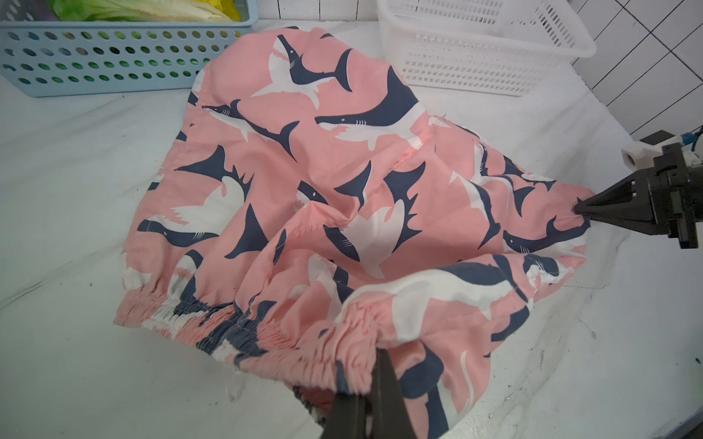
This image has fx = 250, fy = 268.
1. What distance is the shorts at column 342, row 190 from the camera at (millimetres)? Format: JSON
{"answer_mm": 210}
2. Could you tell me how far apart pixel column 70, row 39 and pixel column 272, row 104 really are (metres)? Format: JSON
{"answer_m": 0.221}
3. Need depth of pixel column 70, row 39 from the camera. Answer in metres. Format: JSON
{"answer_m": 0.253}
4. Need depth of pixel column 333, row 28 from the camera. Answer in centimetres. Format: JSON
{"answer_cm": 43.2}
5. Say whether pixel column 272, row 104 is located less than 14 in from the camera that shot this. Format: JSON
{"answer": true}
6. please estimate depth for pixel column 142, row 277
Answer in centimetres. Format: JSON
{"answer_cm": 20.8}
